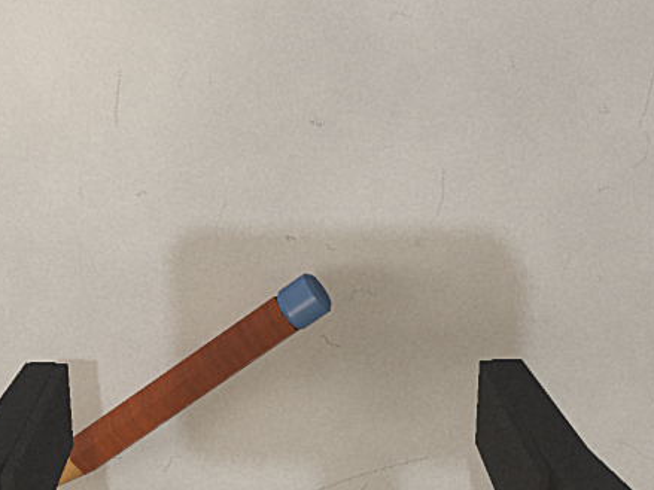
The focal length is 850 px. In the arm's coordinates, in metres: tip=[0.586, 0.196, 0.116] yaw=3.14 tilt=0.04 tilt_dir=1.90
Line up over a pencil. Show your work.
Pencil: pixel (197, 374)
Going straight down, the gripper lands at: (271, 345)
Offset right in the image ≈ -0.016 m
Offset up in the image ≈ -0.002 m
Image right, in the arm's axes = (cos(yaw), sin(yaw)) = (cos(3.14), sin(3.14)) = (-1.000, 0.002)
Image up, in the arm's axes = (-sin(yaw), cos(yaw)) = (-0.002, -1.000)
Move = offset right × image right + offset up × image up = -0.016 × (-1.000, 0.002) + (-0.002) × (-0.002, -1.000) = (0.016, 0.002) m
Goal = tip + move = (0.586, 0.196) + (0.016, 0.002) = (0.602, 0.198) m
Distance to move = √(0.016² + 0.002²) = 0.016 m
Lined up to begin with (within 0.02 m)? 0.016 < 0.02, so yes
